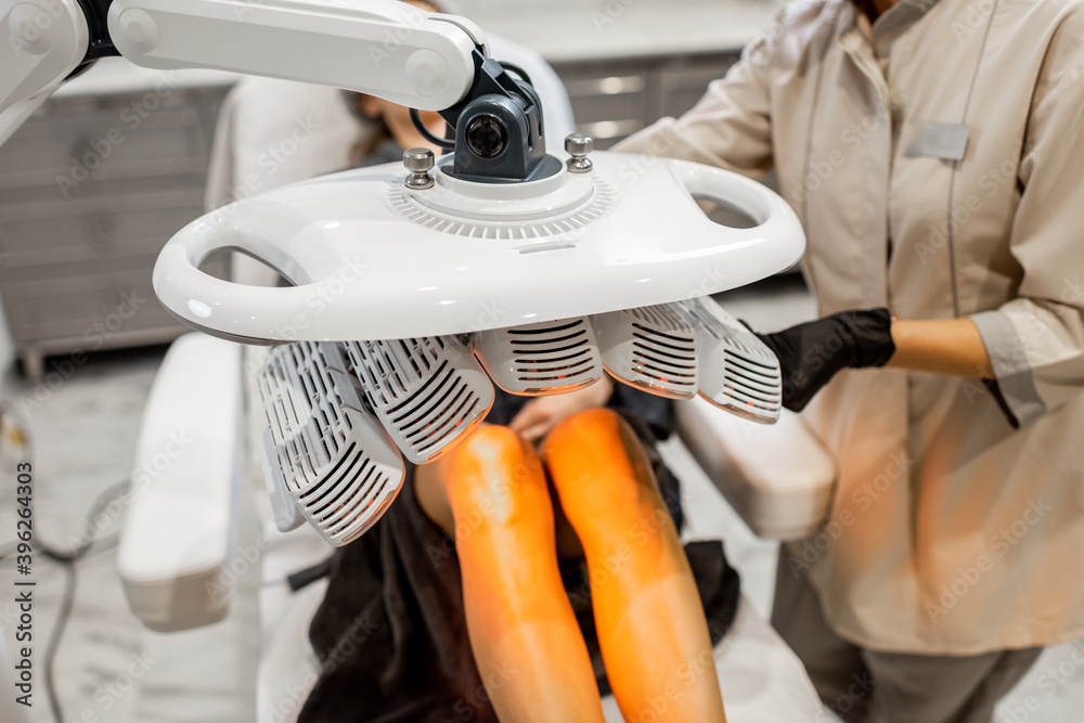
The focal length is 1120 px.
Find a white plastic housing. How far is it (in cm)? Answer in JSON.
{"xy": [474, 249], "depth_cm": 91.1}
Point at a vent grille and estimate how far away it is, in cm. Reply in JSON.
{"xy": [504, 228], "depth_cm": 93.7}
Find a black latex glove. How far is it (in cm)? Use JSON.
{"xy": [828, 350], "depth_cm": 116.0}
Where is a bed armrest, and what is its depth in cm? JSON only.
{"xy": [184, 488], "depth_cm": 126.0}
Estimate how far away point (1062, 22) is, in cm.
112.5
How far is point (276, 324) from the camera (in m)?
0.861
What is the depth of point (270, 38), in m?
0.903
